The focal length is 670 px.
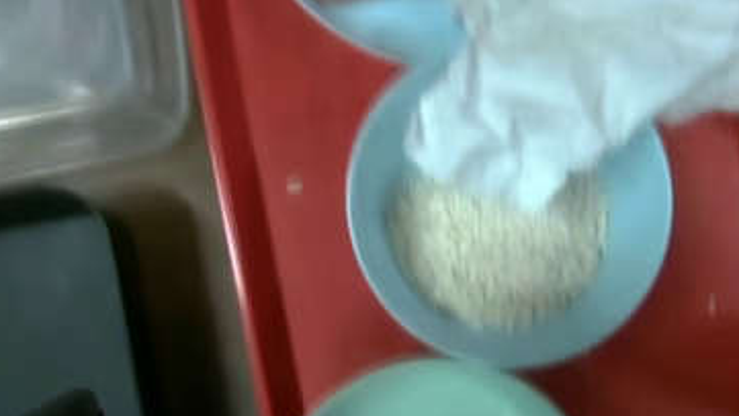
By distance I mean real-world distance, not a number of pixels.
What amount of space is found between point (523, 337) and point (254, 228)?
11.8cm

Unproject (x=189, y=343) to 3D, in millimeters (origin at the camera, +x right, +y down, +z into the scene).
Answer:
(-74, 56, 287)

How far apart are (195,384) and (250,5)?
16.1 centimetres

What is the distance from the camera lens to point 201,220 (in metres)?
0.288

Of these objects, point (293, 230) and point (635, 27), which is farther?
point (293, 230)

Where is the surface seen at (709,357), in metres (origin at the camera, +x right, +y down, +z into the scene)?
(0.148, 0.065, 0.278)

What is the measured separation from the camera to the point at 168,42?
284mm

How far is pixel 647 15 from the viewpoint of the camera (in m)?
0.219

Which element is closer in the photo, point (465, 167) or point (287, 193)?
point (465, 167)

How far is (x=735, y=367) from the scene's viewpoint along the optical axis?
277 mm

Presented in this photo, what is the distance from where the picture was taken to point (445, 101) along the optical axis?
8.51 inches

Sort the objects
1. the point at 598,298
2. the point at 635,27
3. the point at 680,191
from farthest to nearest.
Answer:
the point at 680,191 → the point at 598,298 → the point at 635,27

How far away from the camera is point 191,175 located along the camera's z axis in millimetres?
289

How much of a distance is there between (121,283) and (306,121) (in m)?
0.098

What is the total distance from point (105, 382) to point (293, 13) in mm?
172

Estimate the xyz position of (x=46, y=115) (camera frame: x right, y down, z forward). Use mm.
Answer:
(-132, -38, 285)

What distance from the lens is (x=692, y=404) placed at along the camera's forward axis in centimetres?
27.8

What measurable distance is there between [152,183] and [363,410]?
0.422 ft

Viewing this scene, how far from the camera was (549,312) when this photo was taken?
26.7cm

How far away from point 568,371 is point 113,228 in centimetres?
20.1

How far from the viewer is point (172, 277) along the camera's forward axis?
0.288 metres

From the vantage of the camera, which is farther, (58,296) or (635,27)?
(58,296)

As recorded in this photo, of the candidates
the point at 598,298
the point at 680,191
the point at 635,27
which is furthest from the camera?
the point at 680,191
